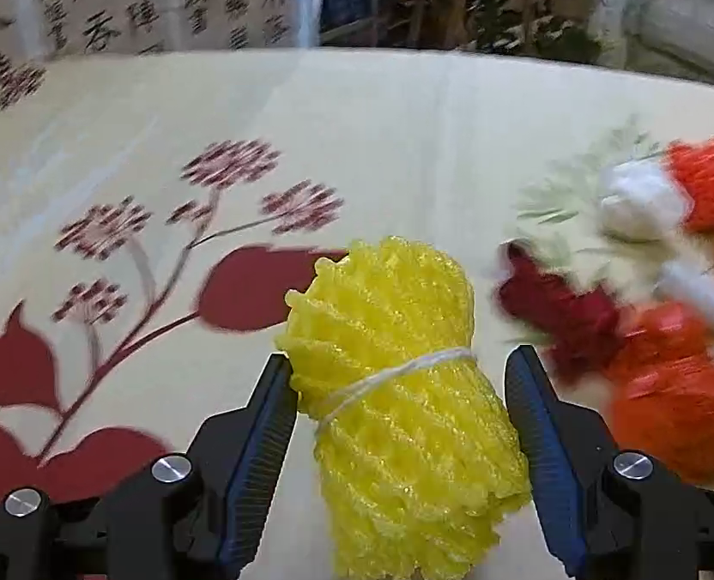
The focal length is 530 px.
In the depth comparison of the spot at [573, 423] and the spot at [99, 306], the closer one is the spot at [573, 423].
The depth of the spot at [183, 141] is three hundred thirty-one millimetres.
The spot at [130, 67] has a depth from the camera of four hundred thirty-four millimetres.
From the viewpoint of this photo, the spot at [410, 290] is one hundred sixteen millimetres away.
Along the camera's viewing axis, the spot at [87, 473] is one hundred sixty-nine millimetres out.
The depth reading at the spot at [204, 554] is sixty-five millimetres.
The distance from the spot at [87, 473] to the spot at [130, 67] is three hundred ninety-nine millimetres.
